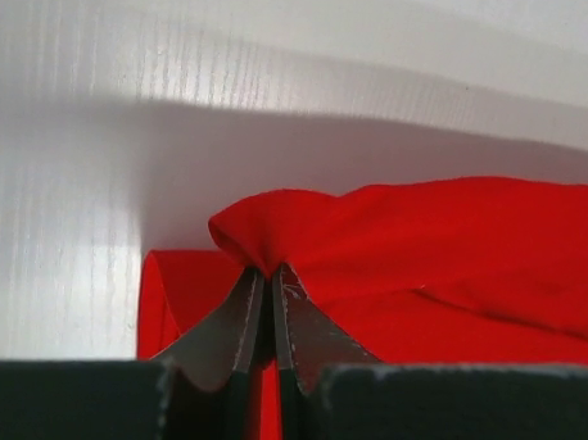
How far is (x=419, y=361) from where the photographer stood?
0.302 m

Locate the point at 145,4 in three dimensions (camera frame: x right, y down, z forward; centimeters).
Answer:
(-5.3, -7.8, 17.8)

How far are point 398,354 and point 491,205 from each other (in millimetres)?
98

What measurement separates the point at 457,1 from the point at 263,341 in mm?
199

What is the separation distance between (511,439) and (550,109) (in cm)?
28.9

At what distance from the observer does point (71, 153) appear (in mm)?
184

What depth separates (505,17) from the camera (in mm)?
245

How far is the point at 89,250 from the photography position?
0.656 feet

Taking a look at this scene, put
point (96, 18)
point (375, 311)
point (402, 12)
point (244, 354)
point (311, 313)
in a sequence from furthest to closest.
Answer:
point (375, 311)
point (402, 12)
point (96, 18)
point (311, 313)
point (244, 354)

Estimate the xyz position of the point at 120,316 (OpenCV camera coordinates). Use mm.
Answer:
(-76, 42, 217)

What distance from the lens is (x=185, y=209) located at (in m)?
0.211

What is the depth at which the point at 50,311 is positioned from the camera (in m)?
0.202

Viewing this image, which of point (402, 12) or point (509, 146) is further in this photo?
point (509, 146)

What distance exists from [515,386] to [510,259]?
10.80 inches

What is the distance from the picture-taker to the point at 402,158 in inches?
9.78

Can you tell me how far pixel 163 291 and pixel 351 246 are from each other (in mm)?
85

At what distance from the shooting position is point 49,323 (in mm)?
204

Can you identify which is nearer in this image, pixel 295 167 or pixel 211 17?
pixel 211 17

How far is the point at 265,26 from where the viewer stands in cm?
19.8

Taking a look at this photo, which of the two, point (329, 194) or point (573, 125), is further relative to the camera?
point (573, 125)

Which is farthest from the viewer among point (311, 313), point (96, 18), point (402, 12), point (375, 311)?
point (375, 311)

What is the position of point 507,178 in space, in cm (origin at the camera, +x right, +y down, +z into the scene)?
(11.8, -2.3, 28.2)
